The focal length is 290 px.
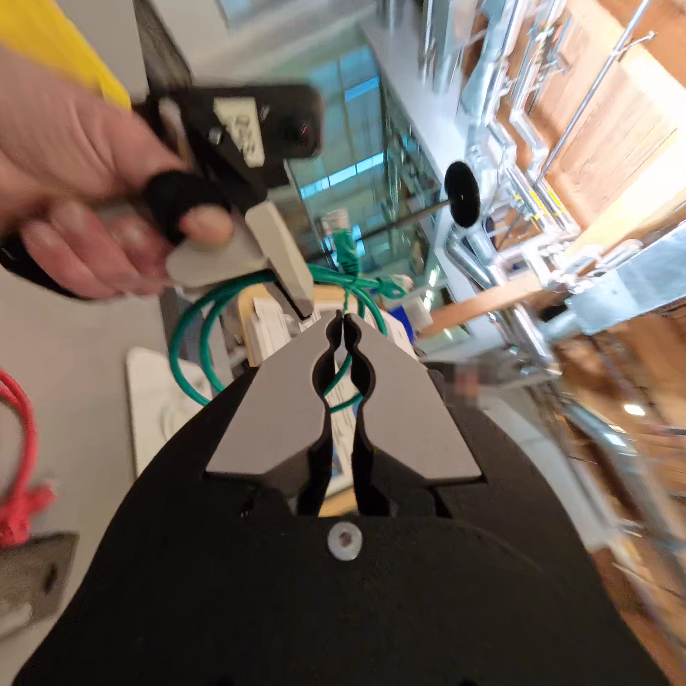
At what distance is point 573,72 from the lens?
247.0 cm

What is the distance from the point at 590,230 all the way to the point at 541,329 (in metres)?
0.985

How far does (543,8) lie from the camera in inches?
82.04

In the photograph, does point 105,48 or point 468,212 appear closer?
point 105,48

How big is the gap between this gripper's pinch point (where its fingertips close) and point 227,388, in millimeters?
81

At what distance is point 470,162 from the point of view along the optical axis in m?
2.920

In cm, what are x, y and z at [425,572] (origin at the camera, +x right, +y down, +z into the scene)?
(1.3, 3.7, 4.6)

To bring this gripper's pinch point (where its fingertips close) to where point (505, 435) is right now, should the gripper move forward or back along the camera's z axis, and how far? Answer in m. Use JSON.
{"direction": "back", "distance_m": 0.078}

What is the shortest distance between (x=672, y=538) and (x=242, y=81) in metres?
6.773

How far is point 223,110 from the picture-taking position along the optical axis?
18.3cm

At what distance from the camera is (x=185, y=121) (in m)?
0.139

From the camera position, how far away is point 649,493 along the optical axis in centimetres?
239.8

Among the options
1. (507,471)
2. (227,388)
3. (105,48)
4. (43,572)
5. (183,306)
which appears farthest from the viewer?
(105,48)

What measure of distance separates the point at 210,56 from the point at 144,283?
5742 mm

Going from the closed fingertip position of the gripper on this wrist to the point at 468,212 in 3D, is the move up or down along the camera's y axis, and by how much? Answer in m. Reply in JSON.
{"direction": "up", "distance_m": 0.802}

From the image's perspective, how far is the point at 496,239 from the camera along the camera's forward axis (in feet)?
12.607

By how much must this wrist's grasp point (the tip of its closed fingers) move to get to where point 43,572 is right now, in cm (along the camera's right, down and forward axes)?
(-21.8, 18.1, 5.7)

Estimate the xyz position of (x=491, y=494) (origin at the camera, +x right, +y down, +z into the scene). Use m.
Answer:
(0.031, 0.032, 0.061)

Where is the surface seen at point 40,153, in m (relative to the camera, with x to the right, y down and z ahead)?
(-0.131, -0.082, 0.125)

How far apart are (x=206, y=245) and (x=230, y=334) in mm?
596

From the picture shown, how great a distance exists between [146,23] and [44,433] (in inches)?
193.76

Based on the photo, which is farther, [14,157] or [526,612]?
[14,157]

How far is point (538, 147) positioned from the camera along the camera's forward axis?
2.576m

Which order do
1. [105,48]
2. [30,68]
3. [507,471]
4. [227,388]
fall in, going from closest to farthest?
[507,471] < [227,388] < [30,68] < [105,48]

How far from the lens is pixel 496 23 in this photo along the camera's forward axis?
226.9 cm

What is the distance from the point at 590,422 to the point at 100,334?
12.171 ft

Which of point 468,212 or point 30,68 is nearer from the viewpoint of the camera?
point 30,68
